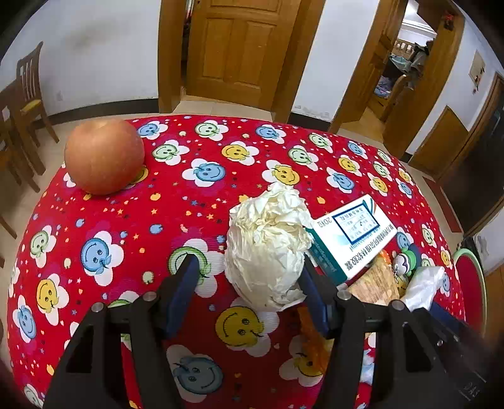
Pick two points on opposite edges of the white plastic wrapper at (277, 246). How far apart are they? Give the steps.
Physical size ≈ 4.2 cm
Endpoints: (227, 241), (305, 250)
Size in the image = sqrt((305 - 227)^2 + (250 - 241)^2) = 79 px
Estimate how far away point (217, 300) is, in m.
0.108
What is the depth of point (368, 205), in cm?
15.4
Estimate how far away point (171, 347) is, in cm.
8.4
